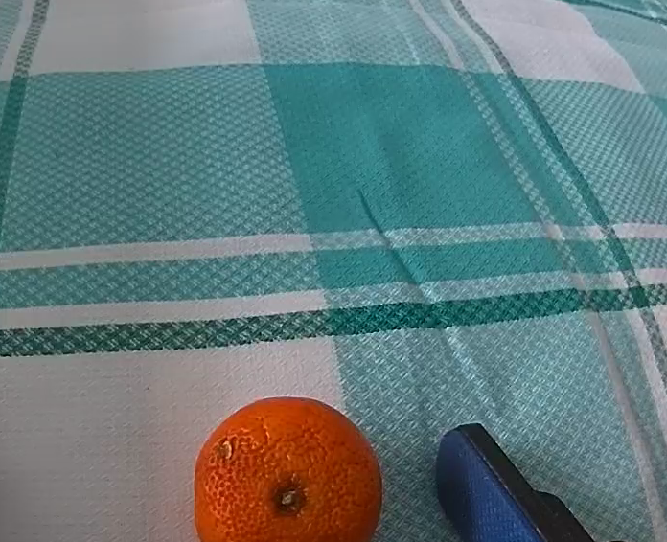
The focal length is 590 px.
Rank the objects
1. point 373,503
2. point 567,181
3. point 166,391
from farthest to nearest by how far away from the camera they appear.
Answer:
point 567,181 → point 166,391 → point 373,503

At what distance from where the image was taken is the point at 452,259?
0.488 ft

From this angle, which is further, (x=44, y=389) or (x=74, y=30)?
(x=74, y=30)

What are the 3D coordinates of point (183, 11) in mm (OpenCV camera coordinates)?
(-51, -96, 198)

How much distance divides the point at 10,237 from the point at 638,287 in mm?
172

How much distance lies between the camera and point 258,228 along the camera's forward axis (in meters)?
0.14

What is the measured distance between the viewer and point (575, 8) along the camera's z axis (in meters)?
0.27

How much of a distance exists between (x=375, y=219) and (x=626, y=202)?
0.09 metres

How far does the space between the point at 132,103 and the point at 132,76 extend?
1.5cm

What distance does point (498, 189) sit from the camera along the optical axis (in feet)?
0.55

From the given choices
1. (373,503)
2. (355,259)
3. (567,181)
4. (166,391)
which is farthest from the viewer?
(567,181)

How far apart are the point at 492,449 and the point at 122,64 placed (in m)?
0.16

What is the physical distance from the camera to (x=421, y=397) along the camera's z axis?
12.5 centimetres

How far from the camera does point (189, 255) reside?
0.14 m

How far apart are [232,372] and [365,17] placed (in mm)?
154

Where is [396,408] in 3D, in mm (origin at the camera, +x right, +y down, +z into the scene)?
(14, 28, 122)

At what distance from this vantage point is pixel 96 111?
6.28 inches

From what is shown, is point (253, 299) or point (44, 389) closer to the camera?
point (44, 389)

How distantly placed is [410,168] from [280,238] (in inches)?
1.88

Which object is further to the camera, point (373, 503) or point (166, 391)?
point (166, 391)

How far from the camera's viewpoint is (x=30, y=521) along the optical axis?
0.09 m

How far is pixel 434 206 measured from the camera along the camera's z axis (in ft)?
0.52

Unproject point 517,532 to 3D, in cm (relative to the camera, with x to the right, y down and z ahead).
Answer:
(3.1, 4.1, 8.5)
